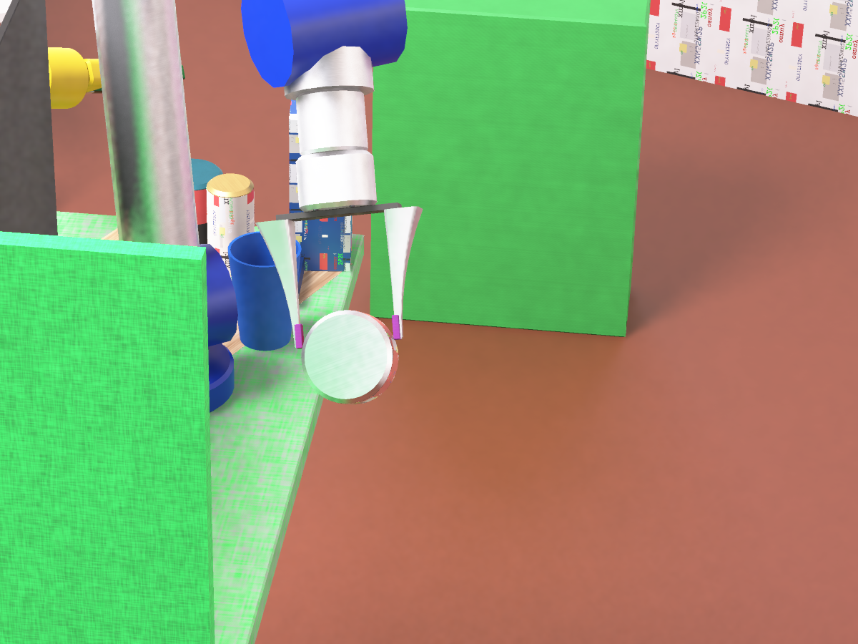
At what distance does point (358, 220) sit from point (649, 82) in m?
0.86

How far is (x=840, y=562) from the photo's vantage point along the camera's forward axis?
430.0 cm

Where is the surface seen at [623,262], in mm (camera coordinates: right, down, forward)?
(340, -103, 4790)

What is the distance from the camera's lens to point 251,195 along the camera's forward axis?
3075 millimetres

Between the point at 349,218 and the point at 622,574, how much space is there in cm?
128.5

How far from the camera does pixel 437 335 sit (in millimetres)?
4860

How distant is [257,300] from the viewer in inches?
117.63

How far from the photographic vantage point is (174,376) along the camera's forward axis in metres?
2.16

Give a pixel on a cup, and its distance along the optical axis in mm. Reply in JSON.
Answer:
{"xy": [259, 293], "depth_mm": 2981}

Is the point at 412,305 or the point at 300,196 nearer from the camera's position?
the point at 300,196

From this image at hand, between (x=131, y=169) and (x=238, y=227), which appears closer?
(x=131, y=169)

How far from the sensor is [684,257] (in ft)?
16.80

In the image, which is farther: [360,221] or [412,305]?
[360,221]

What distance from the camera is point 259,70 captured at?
2542 mm

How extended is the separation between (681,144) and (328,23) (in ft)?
10.19

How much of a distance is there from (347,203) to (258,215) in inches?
108.22

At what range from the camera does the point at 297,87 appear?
2.50 m

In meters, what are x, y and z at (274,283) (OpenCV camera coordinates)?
(-0.168, -0.041, 2.976)
